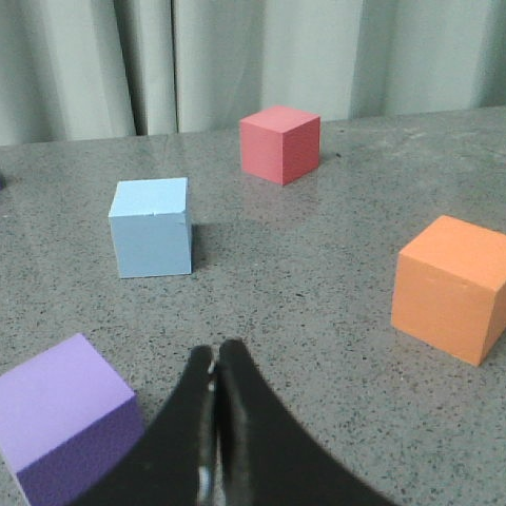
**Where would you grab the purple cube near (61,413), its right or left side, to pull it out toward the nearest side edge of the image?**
Left

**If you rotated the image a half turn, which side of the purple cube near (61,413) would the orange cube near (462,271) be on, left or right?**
Left

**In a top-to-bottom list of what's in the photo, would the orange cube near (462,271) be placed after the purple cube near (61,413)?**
No

